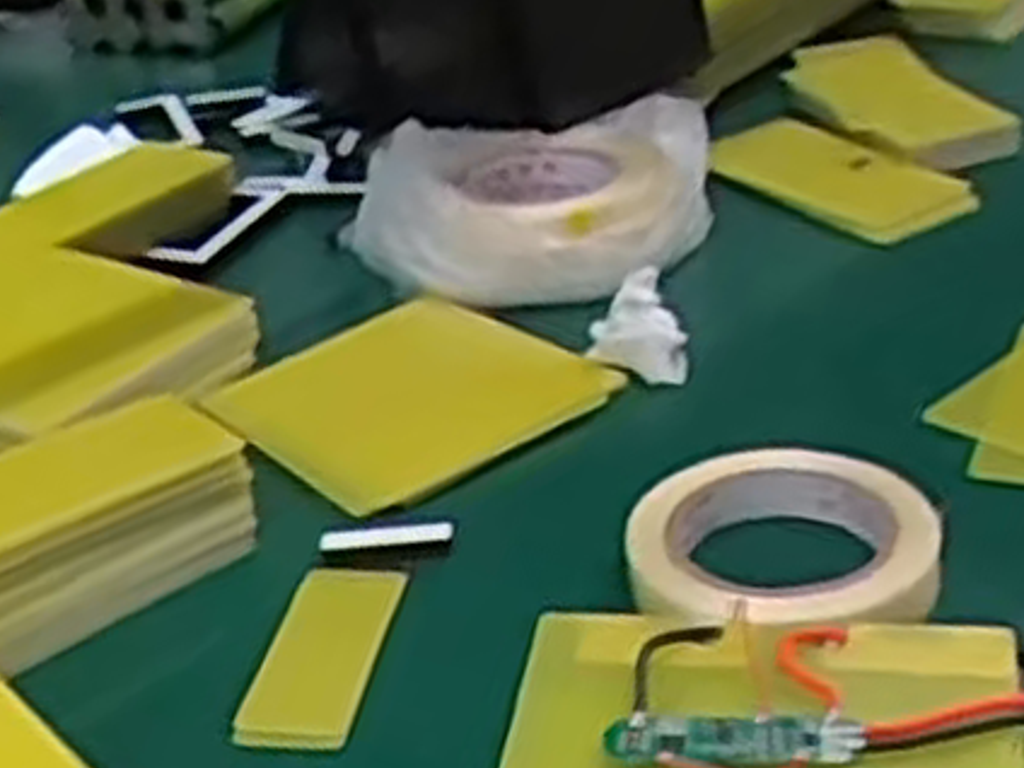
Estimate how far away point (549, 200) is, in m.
0.901
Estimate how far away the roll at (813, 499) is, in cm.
66.2
